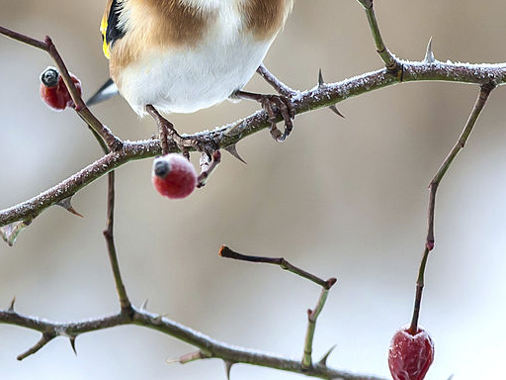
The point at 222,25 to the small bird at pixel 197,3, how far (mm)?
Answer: 11
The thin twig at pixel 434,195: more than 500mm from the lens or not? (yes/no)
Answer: No.
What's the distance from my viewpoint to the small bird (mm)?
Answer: 445
